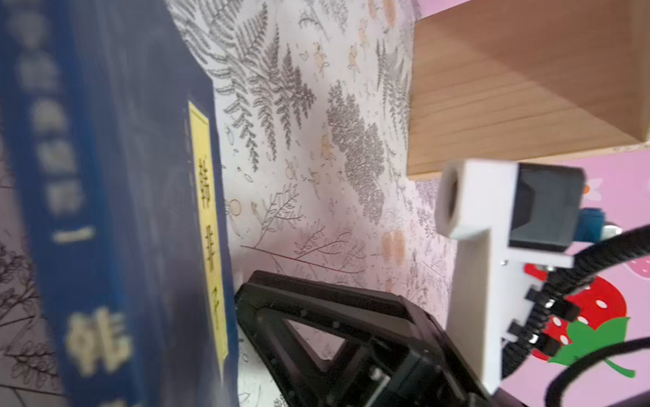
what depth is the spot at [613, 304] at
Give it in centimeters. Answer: Roughly 66.7 centimeters.
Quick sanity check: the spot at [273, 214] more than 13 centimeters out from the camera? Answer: Yes
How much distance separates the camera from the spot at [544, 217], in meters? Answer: Estimated at 0.151 meters.
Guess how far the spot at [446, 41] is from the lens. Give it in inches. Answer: It's about 19.1 inches away.
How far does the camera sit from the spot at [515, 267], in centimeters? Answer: Looks like 15.9 centimeters.
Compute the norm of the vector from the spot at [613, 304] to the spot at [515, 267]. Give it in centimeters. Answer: About 66.9 centimeters.
